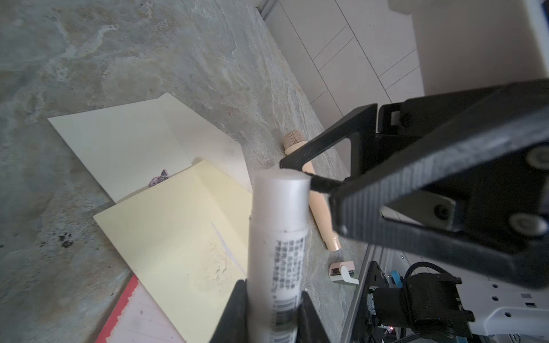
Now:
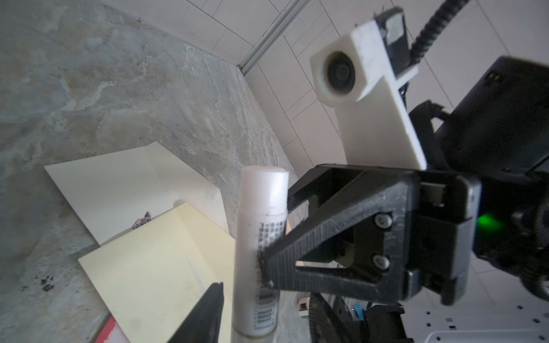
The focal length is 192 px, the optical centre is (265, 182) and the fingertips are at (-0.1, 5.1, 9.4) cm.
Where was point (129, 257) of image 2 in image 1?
[148, 216]
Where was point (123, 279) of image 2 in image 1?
[142, 237]
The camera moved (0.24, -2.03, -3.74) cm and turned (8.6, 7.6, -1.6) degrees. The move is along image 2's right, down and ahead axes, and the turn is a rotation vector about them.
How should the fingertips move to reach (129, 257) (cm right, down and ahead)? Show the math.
Match in image 1: (148, 216)
Lens distortion: small
With the camera's turn undone = (148, 216) rotated by (-8.6, -7.6, 1.6) degrees = (102, 248)
Parallax in x = 102 - 129 = -27 px
Pixels from centre = 102 - 265 = -163 px
Depth = (focal length * move right - pixels from centre * move ahead) / parallax = (192 * 0.24 - (-163) * (-3.74)) / (-27) = (46.08 - 609.62) / (-27) = -563.54 / (-27) = 20.9 cm
Right of the camera: about -14.7 cm
Down from the camera: about 7.6 cm
From the fingertips = (right, down, depth) - fingertips = (-14.7, 7.6, 20.9) - (-0.1, 5.1, 9.4) = (-14.6, 2.5, 11.5) cm
Between the fingers? no
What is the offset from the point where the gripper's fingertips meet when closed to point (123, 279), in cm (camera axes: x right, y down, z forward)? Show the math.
Match in image 1: (142, 237)
Lens distortion: small
With the camera's turn undone = (142, 237) rotated by (-8.6, -7.6, 1.6) degrees = (91, 273)
Parallax in x = 91 - 123 = -32 px
Pixels from centre = 91 - 265 = -174 px
Depth = (focal length * move right - pixels from centre * move ahead) / parallax = (192 * 0.24 - (-174) * (-3.74)) / (-32) = (46.08 - 650.76) / (-32) = -604.68 / (-32) = 18.9 cm
Right of the camera: about -14.0 cm
Down from the camera: about 8.8 cm
From the fingertips = (right, down, depth) - fingertips = (-14.0, 8.8, 18.9) - (-0.1, 5.1, 9.4) = (-13.9, 3.7, 9.5) cm
Between the fingers? no
